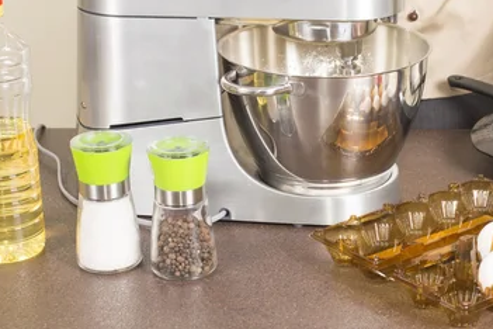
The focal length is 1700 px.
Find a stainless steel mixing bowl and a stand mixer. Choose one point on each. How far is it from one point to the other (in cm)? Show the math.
Stainless steel mixing bowl: at (322, 103), depth ≈ 177.1 cm
Stand mixer: at (254, 63), depth ≈ 188.5 cm
Difference in the image plane ≈ 8.9 cm
Depth difference = 188.5 - 177.1 = 11.4 cm
Distance = √(difference in the image plane² + depth difference²) = √(8.9² + 11.4²) = 14.5 cm
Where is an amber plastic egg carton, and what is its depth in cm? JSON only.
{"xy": [445, 248], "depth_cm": 177.0}
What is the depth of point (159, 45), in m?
1.83
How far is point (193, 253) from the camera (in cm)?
173.2
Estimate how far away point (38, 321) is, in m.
1.66
